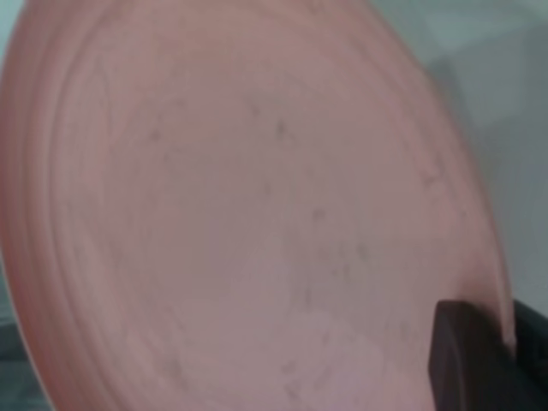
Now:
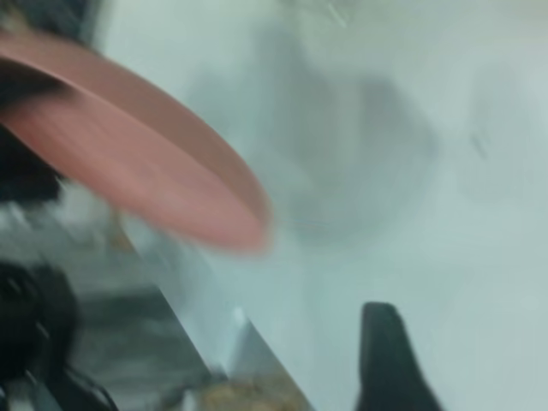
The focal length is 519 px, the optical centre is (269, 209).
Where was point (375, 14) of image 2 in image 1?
out of view
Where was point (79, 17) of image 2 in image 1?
out of view
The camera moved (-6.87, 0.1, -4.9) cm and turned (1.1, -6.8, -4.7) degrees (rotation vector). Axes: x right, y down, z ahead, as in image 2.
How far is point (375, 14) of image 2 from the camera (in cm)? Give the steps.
Same point in image 1: out of view, so can't triangulate
Estimated depth ≈ 36.8 cm
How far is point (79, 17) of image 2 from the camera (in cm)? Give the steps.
Same point in image 1: out of view, so can't triangulate
Estimated depth ≈ 78.2 cm
